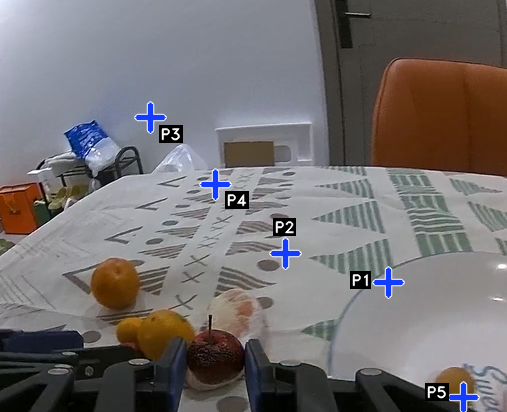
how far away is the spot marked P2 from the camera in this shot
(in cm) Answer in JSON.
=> {"estimate_cm": 33.1}
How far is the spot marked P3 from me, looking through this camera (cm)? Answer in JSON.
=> {"estimate_cm": 186.9}
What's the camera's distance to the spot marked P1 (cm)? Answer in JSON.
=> {"estimate_cm": 22.6}
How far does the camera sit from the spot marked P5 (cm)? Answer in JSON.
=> {"estimate_cm": 15.2}
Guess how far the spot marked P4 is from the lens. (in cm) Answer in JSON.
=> {"estimate_cm": 52.5}
